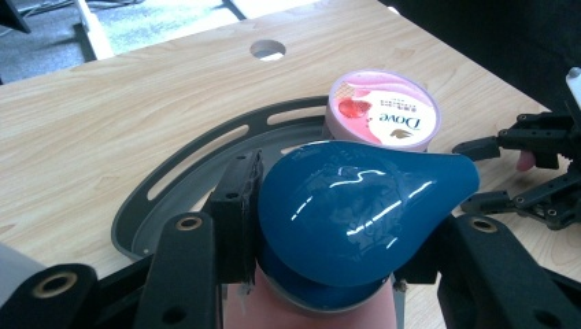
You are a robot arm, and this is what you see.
> Estimate the shiny blue drop-shaped lid's real width, not how big it looks in the image. Give it in mm. Just the number.
45
> Estimate depth: the shiny blue drop-shaped lid. Give it in mm. Just the number.
72
